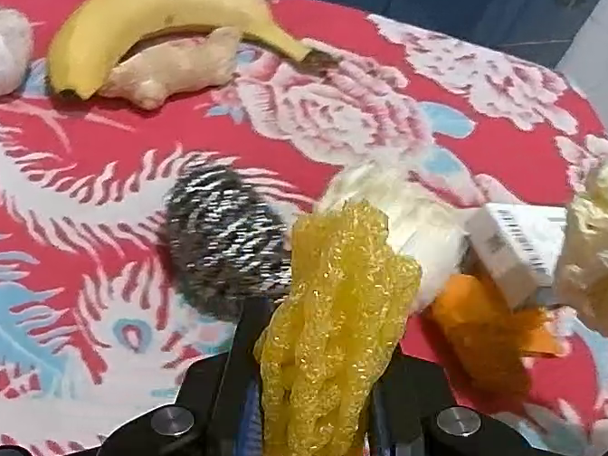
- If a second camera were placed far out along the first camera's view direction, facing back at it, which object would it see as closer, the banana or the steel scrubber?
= the banana
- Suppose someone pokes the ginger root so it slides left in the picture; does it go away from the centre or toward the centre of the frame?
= away from the centre
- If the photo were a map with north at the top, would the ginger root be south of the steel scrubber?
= no
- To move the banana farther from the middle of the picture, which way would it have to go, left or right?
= left
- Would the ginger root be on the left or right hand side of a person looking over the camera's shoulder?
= left
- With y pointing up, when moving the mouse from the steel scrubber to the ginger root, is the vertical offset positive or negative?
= positive
